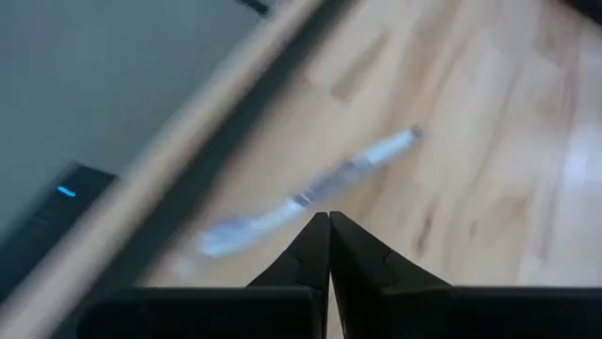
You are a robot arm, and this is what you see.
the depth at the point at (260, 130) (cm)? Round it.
22
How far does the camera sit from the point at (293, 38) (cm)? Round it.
24
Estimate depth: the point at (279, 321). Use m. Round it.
0.04
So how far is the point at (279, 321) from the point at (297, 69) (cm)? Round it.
23
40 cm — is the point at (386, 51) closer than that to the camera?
yes
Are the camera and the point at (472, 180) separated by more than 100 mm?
yes
